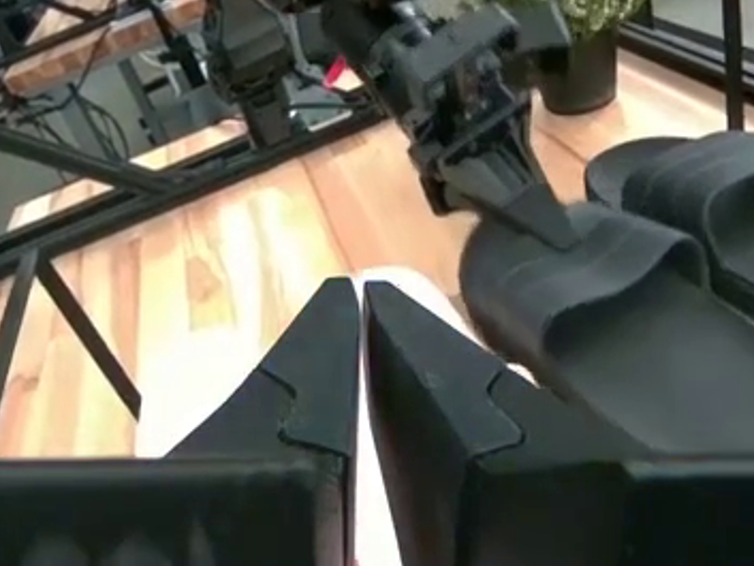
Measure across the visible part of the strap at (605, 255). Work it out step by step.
Physical size: about 8.9 cm
Edges: (499, 286), (682, 233)
Apparent size = sqrt((682 - 499)^2 + (286 - 233)^2) = 191 px
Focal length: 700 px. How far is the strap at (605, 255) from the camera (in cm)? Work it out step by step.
Depth = focal length * physical size / apparent size = 700 * 8.9 / 191 = 32.6 cm
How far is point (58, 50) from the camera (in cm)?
176.9
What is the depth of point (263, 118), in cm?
75.9
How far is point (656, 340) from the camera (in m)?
0.339
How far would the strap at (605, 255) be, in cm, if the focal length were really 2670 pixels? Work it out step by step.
Depth = focal length * physical size / apparent size = 2670 * 8.9 / 191 = 124.4 cm
